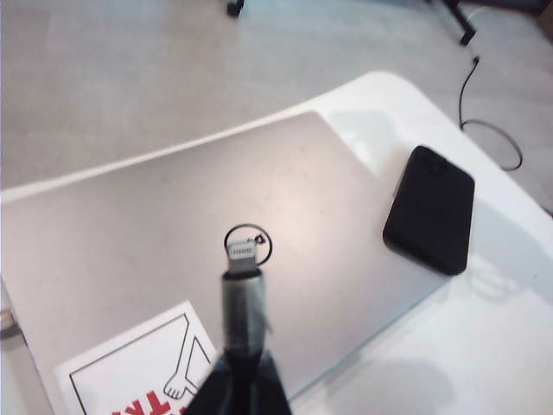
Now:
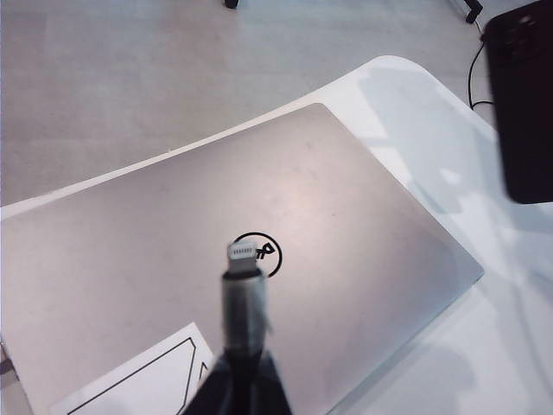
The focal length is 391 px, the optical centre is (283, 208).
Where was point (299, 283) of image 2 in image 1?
[286, 272]
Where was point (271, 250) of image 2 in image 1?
[262, 241]
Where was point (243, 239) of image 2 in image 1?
[237, 231]
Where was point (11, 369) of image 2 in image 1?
[19, 334]
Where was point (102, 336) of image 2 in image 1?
[104, 308]
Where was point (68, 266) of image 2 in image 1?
[75, 244]
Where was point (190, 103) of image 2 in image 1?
[188, 105]
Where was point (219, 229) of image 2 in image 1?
[216, 219]
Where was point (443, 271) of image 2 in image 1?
[419, 270]
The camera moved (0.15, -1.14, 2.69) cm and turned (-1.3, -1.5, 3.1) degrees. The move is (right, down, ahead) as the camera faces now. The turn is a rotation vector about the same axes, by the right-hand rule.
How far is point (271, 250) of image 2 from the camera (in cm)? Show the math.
In image 1: (262, 241)
Lens distortion: small
With the camera's turn undone = (262, 241) rotated by (1.3, 1.5, -3.1) degrees = (274, 233)
Parallax in y = 233 - 250 = -17 px
Pixels from centre = 233 - 208 = 25 px
Depth = (focal length * move down - pixels from centre * move ahead) / parallax = (391 * (-1.14) - 25 * 2.69) / (-17) = (-445.74 - 67.25) / (-17) = -512.99 / (-17) = 30.2 cm
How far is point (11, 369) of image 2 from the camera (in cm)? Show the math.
In image 1: (19, 334)
Lens distortion: small
With the camera's turn undone = (19, 334) rotated by (1.3, 1.5, -3.1) degrees = (42, 336)
Parallax in y = 336 - 369 = -33 px
Pixels from centre = 336 - 208 = 128 px
Depth = (focal length * move down - pixels from centre * move ahead) / parallax = (391 * (-1.14) - 128 * 2.69) / (-33) = (-445.74 - 344.32) / (-33) = -790.06 / (-33) = 23.9 cm
